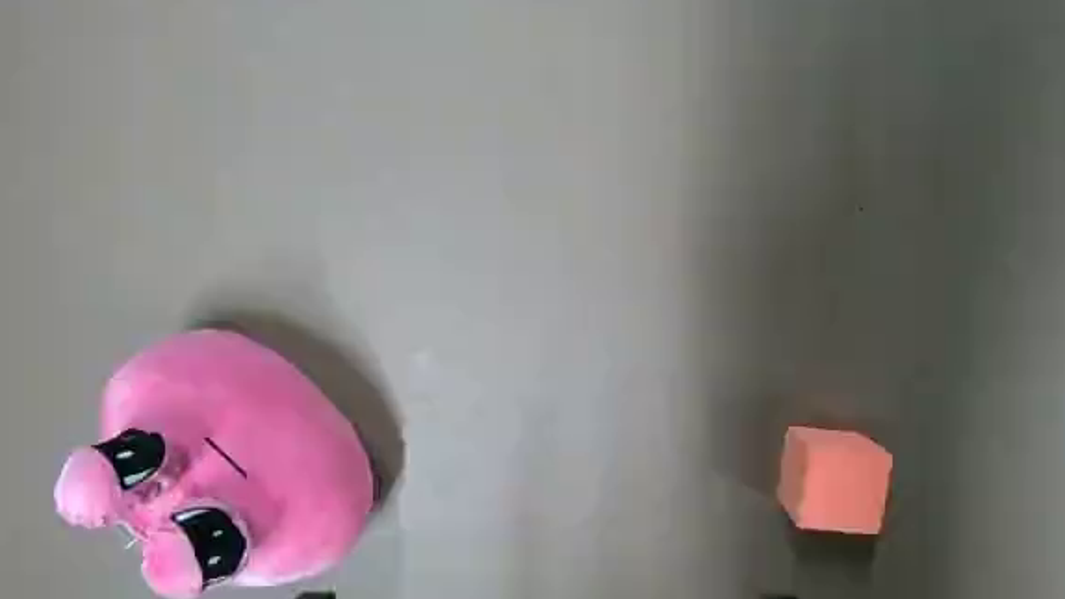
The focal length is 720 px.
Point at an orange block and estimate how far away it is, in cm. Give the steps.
Pixel: (835, 479)
Edge pixels: (777, 478), (891, 492)
Span in the image = √((891 − 777)² + (492 − 478)²) = 115 px
Actual span ≈ 8.3 cm
Depth = focal length × actual span ÷ span in the image = 720 × 8.3 ÷ 115 = 52.0 cm
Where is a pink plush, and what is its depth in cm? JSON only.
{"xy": [216, 483], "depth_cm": 43.2}
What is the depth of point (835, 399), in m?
0.561
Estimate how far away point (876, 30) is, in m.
0.509
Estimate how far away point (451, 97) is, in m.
0.521
